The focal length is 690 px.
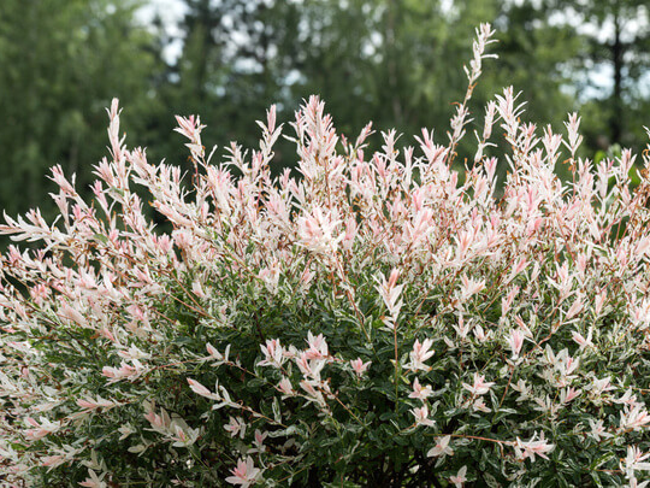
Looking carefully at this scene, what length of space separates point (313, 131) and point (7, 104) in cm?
1189

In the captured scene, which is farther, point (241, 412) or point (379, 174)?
point (379, 174)

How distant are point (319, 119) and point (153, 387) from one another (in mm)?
1033

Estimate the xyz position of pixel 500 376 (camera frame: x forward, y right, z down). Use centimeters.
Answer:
(217, 55, 42)

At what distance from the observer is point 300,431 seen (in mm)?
2010

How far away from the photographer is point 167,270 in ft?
7.71

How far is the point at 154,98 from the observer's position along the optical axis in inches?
615

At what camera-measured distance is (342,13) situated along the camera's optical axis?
15736mm

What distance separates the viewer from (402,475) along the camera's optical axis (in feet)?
8.11

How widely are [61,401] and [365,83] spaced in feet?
41.8

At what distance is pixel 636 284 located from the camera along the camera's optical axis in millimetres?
2481

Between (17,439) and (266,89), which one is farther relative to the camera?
(266,89)

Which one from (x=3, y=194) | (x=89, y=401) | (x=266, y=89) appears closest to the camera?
(x=89, y=401)

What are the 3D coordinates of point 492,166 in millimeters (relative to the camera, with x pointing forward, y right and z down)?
(2637, 643, -295)

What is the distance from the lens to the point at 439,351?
2.25 m

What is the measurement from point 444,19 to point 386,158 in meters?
13.9

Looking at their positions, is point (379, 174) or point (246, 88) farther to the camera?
point (246, 88)

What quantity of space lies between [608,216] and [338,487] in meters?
1.55

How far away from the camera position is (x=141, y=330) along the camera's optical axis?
2244 millimetres

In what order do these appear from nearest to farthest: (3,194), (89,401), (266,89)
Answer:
(89,401), (3,194), (266,89)

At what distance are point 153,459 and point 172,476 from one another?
92 mm

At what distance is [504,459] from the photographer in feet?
6.95

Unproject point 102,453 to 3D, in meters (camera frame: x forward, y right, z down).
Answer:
(2.40, -0.77, 0.73)
